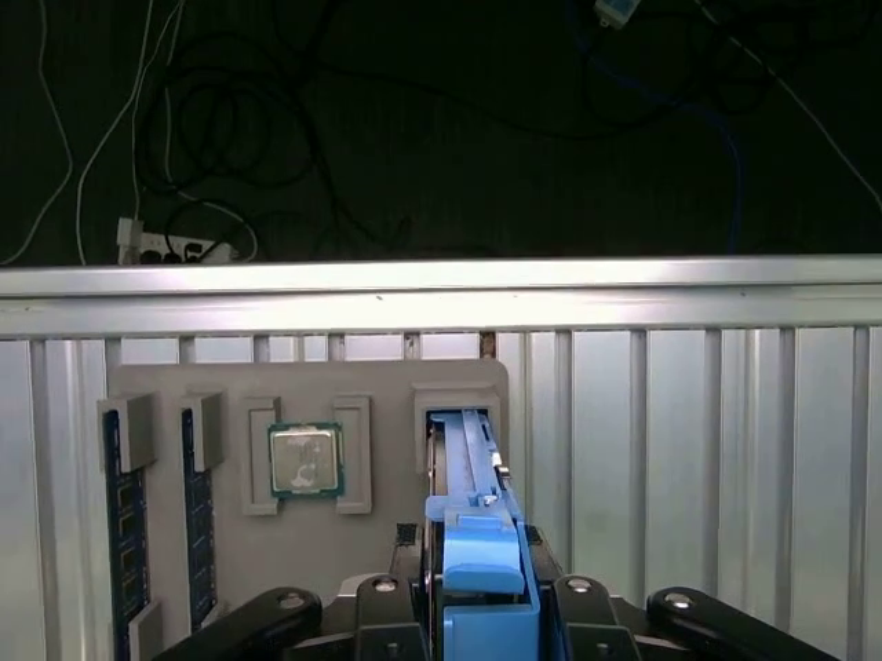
If the grey tray at (181, 393) were pushed directly toward the centre of the photo, which way would it move in the image, left or right?
Right.
Would a gripper starting at the right edge of the image have more or less risk of hitting the grey tray at (181, 393) than one at the left edge?
Less.
If I put my fingers on the left side of the disk at (467, 462), from the camera's view, are they between the disk at (467, 462) and the chip at (305, 459)?
Yes.
Would the chip at (305, 459) have to move rightward in the image to sit directly above or below the disk at (467, 462)?
Yes.
